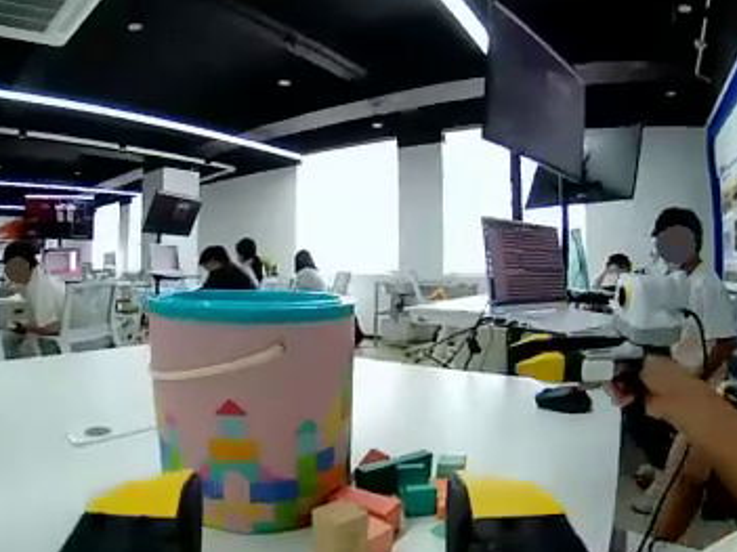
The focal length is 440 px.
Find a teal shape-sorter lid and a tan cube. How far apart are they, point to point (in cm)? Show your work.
Teal shape-sorter lid: pixel (187, 305), depth: about 34.1 cm
Tan cube: pixel (337, 521), depth: about 27.0 cm
Difference in the image plane: about 18.6 cm
Depth difference = 34.1 - 27.0 = 7.1 cm
Straight-line distance = sqrt(difference in the image plane^2 + depth difference^2) = sqrt(18.6^2 + 7.1^2) = 19.9 cm
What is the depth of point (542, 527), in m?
0.075
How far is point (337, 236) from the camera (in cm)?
570.1
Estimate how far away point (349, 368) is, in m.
0.384
